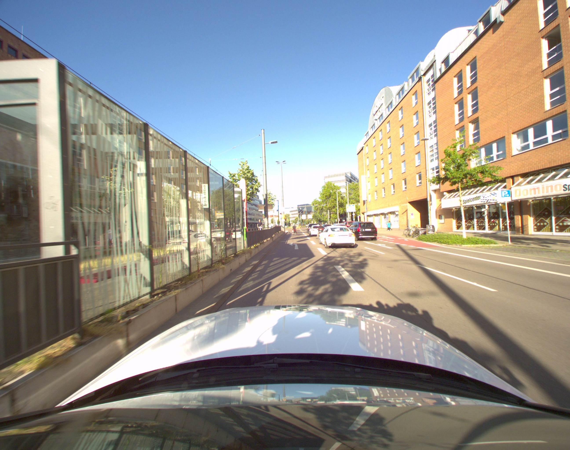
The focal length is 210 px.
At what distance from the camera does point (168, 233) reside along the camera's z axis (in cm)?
388

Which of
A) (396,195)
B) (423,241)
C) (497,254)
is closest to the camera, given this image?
(497,254)

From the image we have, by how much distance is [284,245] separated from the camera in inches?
635

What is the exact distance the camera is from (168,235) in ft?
12.9

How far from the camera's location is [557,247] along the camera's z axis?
10503mm

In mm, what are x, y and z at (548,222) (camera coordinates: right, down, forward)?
(18671, -67, 15356)

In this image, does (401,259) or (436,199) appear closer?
(401,259)

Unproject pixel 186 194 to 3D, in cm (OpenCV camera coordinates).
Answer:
(-217, -61, 450)

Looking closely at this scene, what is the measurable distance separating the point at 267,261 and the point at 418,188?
28.5 meters

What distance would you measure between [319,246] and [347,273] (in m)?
8.60

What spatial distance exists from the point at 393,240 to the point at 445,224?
11938 millimetres

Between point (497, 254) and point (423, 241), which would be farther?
point (423, 241)

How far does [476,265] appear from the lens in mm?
7518

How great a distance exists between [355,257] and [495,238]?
13.8 m

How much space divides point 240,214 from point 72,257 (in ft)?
23.1

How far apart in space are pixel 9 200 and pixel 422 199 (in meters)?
50.8

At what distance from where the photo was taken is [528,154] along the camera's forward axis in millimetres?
15598

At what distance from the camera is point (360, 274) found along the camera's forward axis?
6523mm

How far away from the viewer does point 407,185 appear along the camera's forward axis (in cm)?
3259

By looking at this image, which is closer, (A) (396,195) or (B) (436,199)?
(B) (436,199)

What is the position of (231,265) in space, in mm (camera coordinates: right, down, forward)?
(-1771, 1293, 6622)

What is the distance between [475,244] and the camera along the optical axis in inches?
521

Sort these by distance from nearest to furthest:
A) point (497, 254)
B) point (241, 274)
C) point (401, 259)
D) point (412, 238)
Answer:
point (241, 274) < point (401, 259) < point (497, 254) < point (412, 238)
